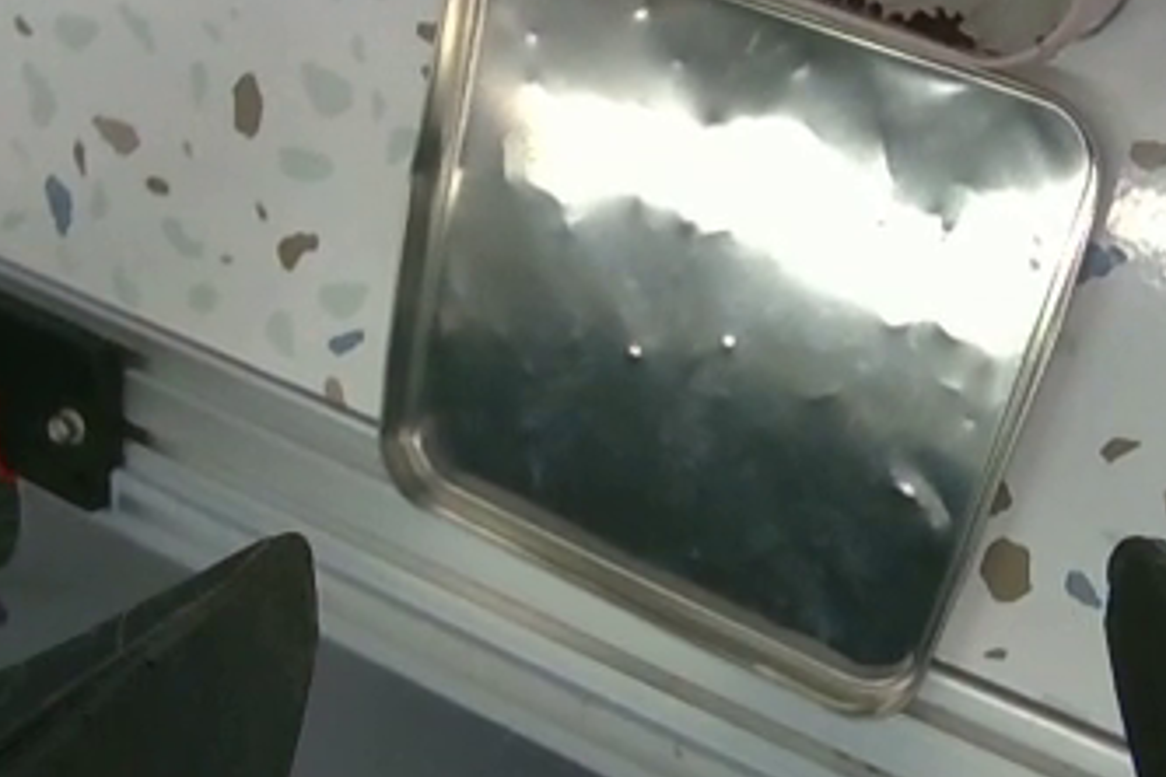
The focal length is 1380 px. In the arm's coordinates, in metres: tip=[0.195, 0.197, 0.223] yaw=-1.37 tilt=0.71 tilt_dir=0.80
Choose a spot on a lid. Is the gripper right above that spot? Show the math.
Lid: at (744, 260)
Where the gripper would land: (1106, 237)
Gap right in the image ≈ -0.096 m
Gap up in the image ≈ -0.014 m
Image right, in the arm's axes = (cos(yaw), sin(yaw)) = (cos(-1.37), sin(-1.37)) = (0.199, -0.980)
Image up, in the arm's axes = (-sin(yaw), cos(yaw)) = (0.980, 0.199)
Move = gap right × image right + gap up × image up = -0.096 × (0.199, -0.980) + (-0.014) × (0.980, 0.199) = (-0.033, 0.091) m
New position = tip + move = (0.195, 0.197) + (-0.033, 0.091) = (0.162, 0.288) m
Length of the move = √((-0.033)² + 0.091²) = 0.097 m
Lined up (within 0.02 m)? 0.097 ≥ 0.02, so no
